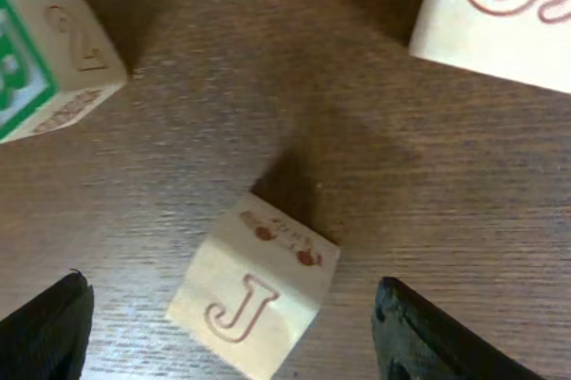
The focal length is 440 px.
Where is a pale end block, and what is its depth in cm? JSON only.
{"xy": [256, 282], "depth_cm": 10.1}
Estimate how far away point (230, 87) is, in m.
0.13
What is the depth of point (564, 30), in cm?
7.1
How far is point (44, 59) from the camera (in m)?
0.11
